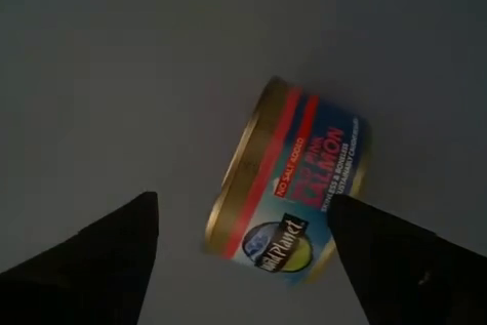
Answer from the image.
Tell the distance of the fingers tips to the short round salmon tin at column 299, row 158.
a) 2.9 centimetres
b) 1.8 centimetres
a
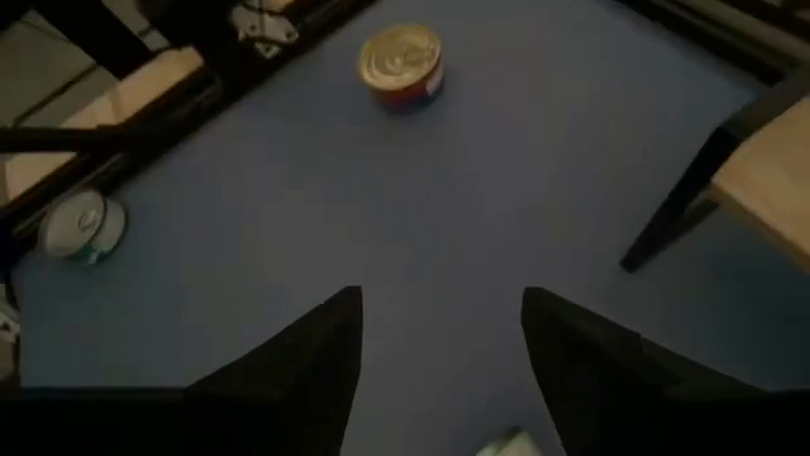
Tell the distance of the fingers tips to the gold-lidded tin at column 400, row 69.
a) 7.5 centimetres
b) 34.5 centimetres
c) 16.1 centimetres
b
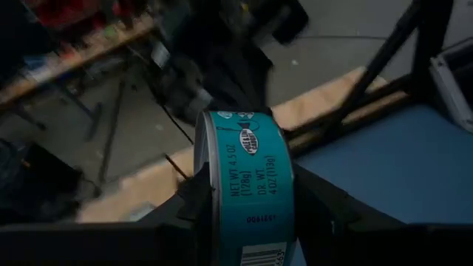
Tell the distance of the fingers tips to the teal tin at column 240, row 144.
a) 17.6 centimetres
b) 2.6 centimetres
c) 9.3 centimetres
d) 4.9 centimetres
b
